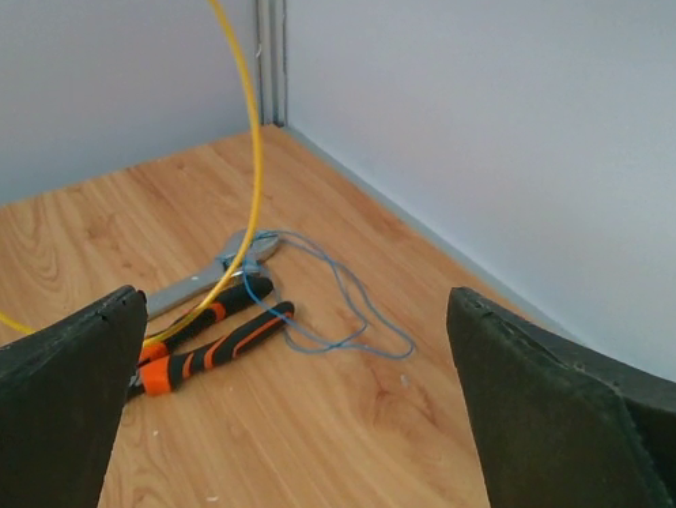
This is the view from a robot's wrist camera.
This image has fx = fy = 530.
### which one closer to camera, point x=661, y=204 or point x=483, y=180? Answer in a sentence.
Of point x=661, y=204 and point x=483, y=180, the camera is closer to point x=661, y=204.

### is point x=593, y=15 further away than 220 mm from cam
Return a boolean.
True

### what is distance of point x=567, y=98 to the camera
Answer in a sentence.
Measured from the camera, point x=567, y=98 is 397 mm away.

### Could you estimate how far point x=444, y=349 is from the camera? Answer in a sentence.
The estimated depth of point x=444, y=349 from the camera is 437 mm.

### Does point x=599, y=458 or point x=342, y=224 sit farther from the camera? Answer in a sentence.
Measured from the camera, the farther of point x=599, y=458 and point x=342, y=224 is point x=342, y=224.

